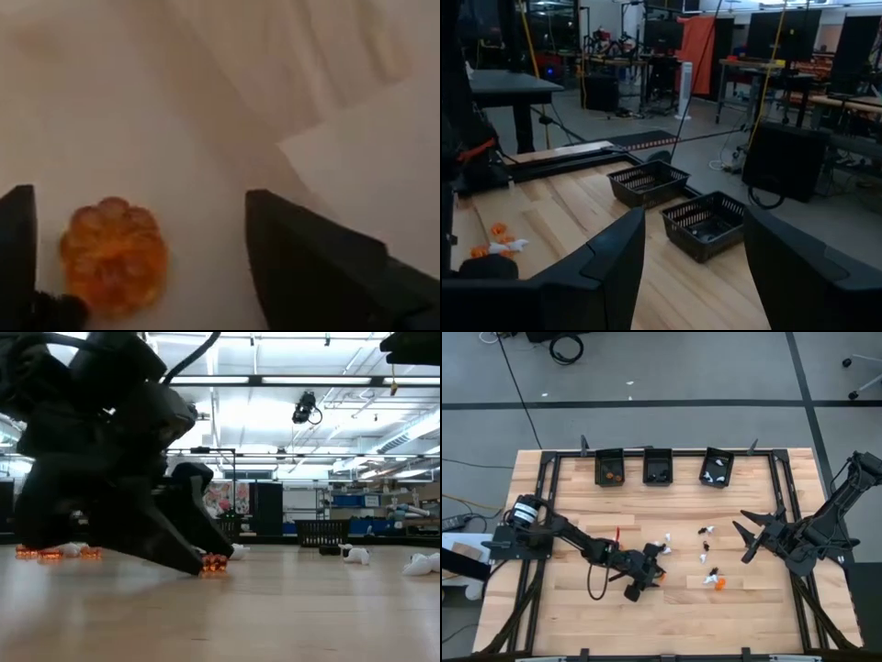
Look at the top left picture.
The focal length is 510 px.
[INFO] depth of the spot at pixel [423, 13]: 14.5 cm
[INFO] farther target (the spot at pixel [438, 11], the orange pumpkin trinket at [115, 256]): The spot at pixel [438, 11]
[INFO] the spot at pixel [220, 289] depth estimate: 11.2 cm
